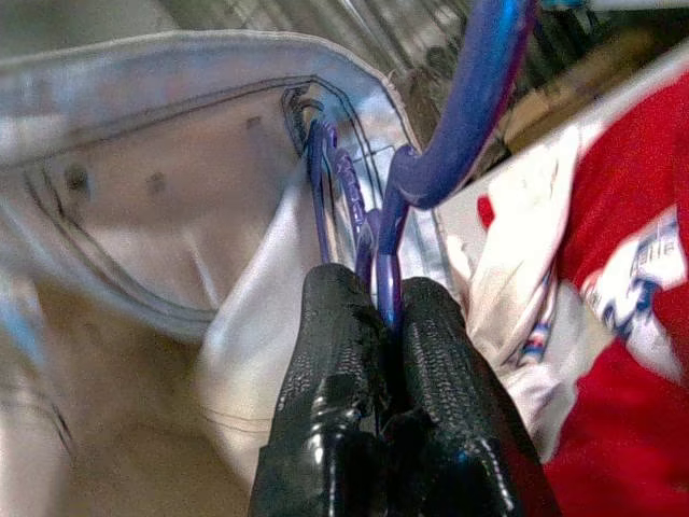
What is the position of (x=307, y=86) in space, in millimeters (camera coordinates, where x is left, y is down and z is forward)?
(14, -66, 168)

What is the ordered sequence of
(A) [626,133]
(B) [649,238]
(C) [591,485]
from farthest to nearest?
(A) [626,133], (B) [649,238], (C) [591,485]

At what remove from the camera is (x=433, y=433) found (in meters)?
0.058

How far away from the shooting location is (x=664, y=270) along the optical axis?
226 millimetres

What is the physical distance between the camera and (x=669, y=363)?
188 mm

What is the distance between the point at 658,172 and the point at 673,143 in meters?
0.023

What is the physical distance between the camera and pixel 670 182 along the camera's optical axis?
0.264 m

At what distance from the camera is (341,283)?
8.0 centimetres

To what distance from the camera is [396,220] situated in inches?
3.11

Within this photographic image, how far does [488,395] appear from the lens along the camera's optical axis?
2.39 inches

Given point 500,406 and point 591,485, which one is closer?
point 500,406

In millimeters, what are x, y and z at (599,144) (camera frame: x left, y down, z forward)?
(-218, -97, 371)

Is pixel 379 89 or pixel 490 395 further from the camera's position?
pixel 379 89

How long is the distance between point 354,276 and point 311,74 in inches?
4.33

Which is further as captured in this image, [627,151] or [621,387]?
[627,151]

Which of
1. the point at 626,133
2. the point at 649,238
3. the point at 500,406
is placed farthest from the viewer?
the point at 626,133

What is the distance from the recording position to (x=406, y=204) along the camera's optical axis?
0.073 m

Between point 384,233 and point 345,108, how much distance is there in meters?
0.105

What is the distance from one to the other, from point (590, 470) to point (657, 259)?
0.124 metres

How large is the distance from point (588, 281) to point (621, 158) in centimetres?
11.1

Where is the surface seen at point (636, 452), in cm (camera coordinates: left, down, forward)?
(-11.5, 7.6, 17.1)

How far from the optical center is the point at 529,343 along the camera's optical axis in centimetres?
33.6

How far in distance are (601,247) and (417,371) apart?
295mm
